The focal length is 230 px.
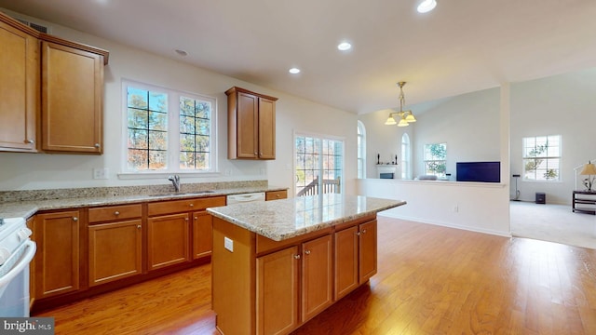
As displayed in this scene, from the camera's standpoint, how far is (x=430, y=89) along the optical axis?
4418 mm

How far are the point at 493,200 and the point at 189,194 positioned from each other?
509 cm

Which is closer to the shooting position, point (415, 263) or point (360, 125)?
point (415, 263)

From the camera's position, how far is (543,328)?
5.82 feet

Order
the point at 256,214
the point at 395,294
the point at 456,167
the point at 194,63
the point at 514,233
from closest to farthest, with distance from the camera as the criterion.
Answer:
the point at 256,214, the point at 395,294, the point at 194,63, the point at 514,233, the point at 456,167

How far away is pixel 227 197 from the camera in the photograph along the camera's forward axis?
308 centimetres

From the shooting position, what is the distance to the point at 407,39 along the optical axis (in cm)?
265

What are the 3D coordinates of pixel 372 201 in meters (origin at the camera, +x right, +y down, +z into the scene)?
(0.74, 0.34, 2.32)

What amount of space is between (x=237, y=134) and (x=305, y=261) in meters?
2.40

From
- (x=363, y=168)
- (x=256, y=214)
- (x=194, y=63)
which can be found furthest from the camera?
(x=363, y=168)

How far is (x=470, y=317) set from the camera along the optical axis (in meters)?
1.92

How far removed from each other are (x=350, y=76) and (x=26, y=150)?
12.8 feet

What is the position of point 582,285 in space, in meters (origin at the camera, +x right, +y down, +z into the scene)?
(2.96, 1.22, 2.41)

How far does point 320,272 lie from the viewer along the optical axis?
1.79 metres

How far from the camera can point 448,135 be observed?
945 cm

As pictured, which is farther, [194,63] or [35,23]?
[194,63]

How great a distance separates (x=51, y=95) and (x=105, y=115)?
0.52 meters

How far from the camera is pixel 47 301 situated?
2027mm

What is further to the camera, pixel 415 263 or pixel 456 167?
pixel 456 167

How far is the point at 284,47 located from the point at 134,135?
7.10 ft

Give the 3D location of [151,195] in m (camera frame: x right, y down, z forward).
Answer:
(-1.73, 0.33, 2.74)

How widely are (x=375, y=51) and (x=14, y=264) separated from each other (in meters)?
3.62

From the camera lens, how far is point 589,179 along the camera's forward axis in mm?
6875
